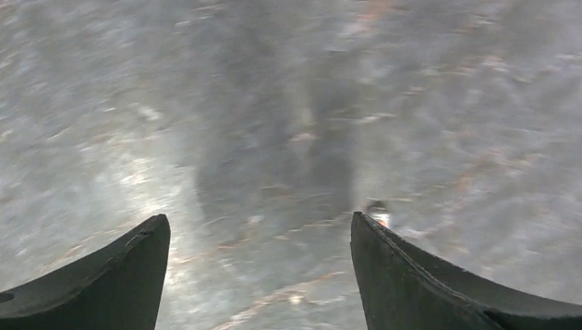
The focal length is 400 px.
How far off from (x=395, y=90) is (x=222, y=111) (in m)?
0.075

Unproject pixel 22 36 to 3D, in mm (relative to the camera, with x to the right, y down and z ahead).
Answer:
(-112, -54, 160)

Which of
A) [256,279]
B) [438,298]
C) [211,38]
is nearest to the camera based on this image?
[438,298]

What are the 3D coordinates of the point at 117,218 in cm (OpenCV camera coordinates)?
(-8.0, 2.5, 17.8)

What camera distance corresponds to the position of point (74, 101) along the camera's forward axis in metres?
0.167

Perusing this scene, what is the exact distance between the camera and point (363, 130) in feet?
0.582

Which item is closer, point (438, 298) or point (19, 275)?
point (438, 298)

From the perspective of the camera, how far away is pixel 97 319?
0.081m

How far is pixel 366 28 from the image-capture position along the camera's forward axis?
169mm

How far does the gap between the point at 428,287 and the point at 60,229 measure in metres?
0.166

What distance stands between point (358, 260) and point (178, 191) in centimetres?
8.6

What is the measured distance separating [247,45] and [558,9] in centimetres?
12.9

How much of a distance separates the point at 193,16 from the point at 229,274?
116 millimetres

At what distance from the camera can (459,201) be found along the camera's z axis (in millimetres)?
187

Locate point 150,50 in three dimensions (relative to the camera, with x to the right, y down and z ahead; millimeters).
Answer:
(-59, -48, 165)

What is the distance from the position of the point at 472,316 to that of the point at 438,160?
0.125 meters

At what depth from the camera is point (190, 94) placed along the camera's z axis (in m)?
0.169

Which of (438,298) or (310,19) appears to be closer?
(438,298)

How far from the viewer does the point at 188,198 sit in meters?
0.179

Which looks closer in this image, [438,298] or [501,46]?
[438,298]

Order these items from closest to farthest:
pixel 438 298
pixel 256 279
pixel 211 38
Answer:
pixel 438 298 < pixel 211 38 < pixel 256 279

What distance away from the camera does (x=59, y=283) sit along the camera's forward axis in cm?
8.0

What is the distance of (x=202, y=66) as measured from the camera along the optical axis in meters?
0.167
